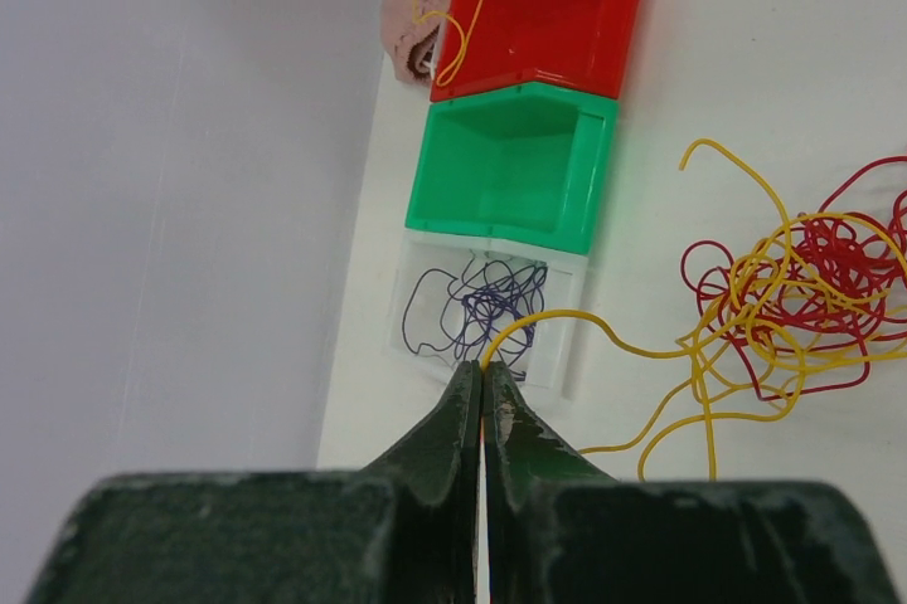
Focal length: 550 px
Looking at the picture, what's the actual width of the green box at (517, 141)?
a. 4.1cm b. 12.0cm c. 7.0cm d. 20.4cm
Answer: b. 12.0cm
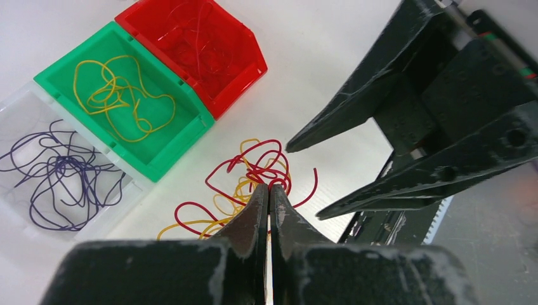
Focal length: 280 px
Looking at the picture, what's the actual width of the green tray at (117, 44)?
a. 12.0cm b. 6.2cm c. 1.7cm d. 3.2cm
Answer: a. 12.0cm
